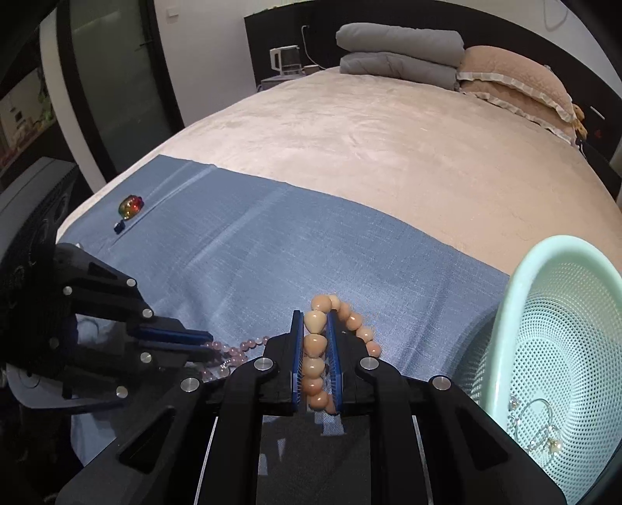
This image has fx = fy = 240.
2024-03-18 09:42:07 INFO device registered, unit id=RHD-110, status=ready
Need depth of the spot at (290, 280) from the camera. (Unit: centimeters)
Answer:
Approx. 18.8 centimeters.
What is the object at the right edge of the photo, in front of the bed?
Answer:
It is a light green plastic basket with many small holes.
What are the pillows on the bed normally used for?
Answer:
Resting your head while sleeping
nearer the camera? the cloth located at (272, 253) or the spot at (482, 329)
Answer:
The spot at (482, 329).
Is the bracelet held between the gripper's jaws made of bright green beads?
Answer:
No, its beads are a peach or light tan colour.
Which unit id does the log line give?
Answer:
RHD-110
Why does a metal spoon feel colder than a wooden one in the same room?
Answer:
Metal conducts heat away from your hand faster than wood does.
